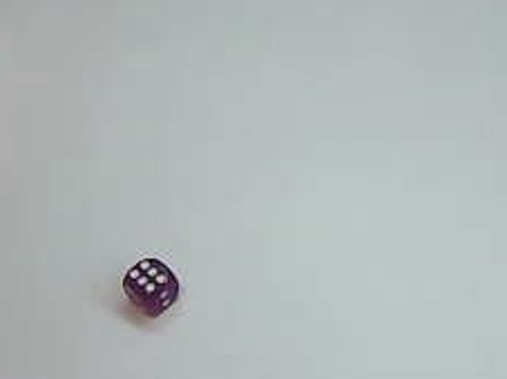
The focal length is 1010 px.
Query: please estimate depth for the purple die
Give it in m.
Result: about 0.29 metres
